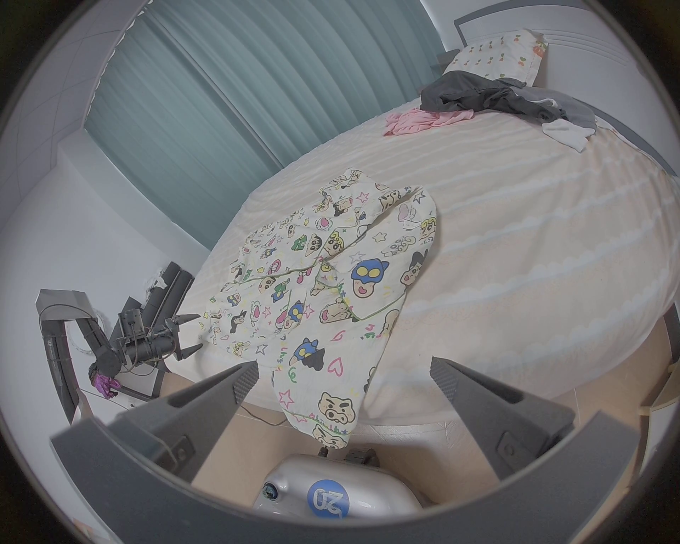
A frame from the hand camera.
How far off is the point at 327,129 from whoever took this picture in m?
1.26
Where along the depth axis is the point at 236,357, counting from the camera in m?
0.32
Determine the distance from the point at 193,167 to the point at 242,198. [m]
0.62
i need the depth for the point at 193,167
[m]
1.37
What distance is the point at 256,157 from the camera at in m?
1.40
